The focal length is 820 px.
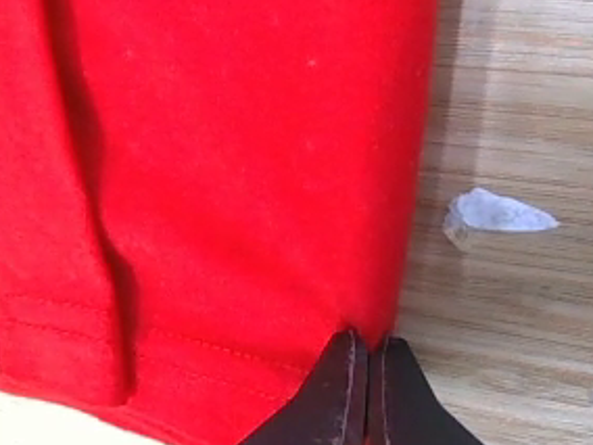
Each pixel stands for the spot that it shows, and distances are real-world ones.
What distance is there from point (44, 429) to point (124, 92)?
90 millimetres

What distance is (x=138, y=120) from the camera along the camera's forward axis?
15.6 centimetres

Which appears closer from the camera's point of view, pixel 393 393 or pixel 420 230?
pixel 393 393

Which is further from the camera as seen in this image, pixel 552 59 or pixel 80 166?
pixel 80 166

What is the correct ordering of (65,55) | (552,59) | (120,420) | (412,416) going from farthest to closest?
(120,420) > (65,55) > (552,59) > (412,416)

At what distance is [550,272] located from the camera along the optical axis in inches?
5.19

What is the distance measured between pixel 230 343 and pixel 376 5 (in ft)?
0.235

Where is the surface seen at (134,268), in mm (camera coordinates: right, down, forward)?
(-32, 9, 166)

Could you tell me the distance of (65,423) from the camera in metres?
0.196

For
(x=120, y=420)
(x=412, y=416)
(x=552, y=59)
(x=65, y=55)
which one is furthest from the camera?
(x=120, y=420)

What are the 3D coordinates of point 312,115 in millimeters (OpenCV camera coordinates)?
(3, -18, 139)

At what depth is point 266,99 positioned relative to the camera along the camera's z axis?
0.465 feet

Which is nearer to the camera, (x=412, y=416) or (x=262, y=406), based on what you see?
(x=412, y=416)

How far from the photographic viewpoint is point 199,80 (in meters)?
0.147

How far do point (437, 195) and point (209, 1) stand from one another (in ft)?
0.165

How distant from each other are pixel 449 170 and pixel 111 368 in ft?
0.278

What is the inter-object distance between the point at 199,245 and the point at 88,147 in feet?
0.096

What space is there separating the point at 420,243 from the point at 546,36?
0.041m

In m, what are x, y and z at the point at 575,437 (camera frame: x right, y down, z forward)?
(0.049, 0.038, 0.138)

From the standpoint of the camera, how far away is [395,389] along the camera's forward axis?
11.2 centimetres

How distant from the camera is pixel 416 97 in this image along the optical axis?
0.427ft

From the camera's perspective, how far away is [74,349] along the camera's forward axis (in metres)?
0.178

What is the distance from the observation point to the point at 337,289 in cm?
14.5
